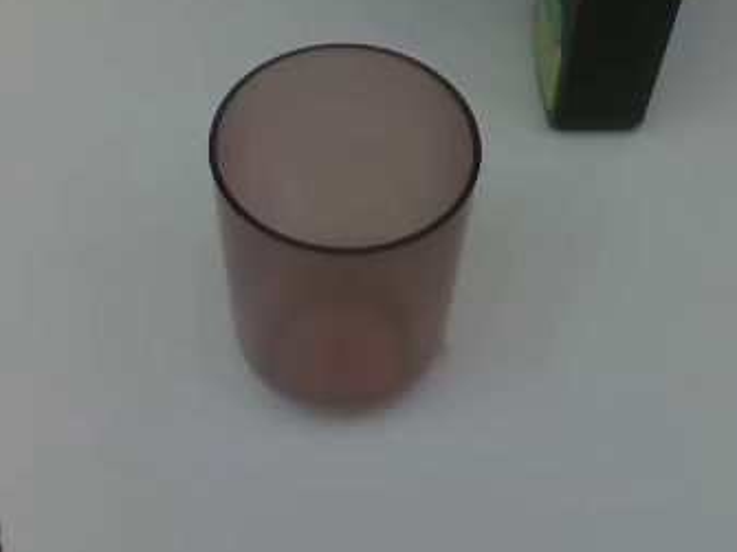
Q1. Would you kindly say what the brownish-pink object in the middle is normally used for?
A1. Holding drinks

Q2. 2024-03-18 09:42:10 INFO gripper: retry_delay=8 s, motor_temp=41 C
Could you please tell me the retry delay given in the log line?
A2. The retry delay is 8 s.

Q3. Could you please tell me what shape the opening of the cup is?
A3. The opening of the cup is round.

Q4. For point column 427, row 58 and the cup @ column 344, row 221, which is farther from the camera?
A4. Point column 427, row 58

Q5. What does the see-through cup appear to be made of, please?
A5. Tinted plastic or glass

